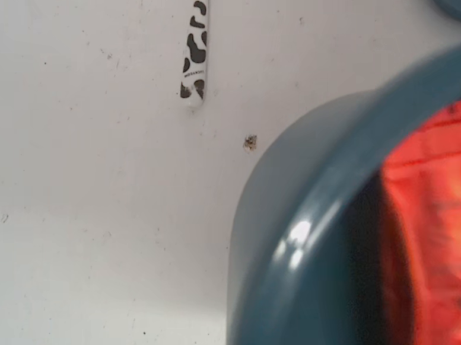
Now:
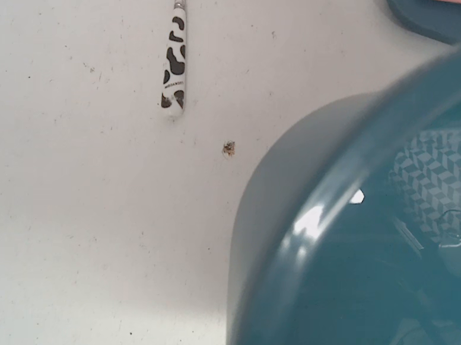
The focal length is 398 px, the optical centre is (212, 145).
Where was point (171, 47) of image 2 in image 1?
[192, 33]
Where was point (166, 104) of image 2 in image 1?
[185, 93]
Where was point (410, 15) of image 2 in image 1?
[451, 1]
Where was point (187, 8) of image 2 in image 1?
out of view
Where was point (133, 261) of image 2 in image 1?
[148, 257]
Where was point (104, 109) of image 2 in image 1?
[121, 97]
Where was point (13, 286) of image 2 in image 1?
[26, 277]
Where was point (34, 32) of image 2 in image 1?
[51, 16]
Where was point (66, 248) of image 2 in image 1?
[80, 241]
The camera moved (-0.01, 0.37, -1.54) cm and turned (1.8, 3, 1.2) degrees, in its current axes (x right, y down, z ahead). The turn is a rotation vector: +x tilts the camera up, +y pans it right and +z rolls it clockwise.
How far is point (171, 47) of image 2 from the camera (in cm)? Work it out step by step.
Same point in image 1: (192, 33)
Lens distortion: small, but non-square pixels can throw off triangulation
Depth ≈ 31.5 cm
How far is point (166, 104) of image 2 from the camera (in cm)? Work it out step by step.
Same point in image 1: (185, 93)
Lens distortion: small
Corrected for the turn = (185, 93) rotated by (-1.8, -3, -1.2) degrees = (163, 106)
Parallax in x = 163 - 166 = -3 px, too small to triangulate
Depth ≈ 30.3 cm
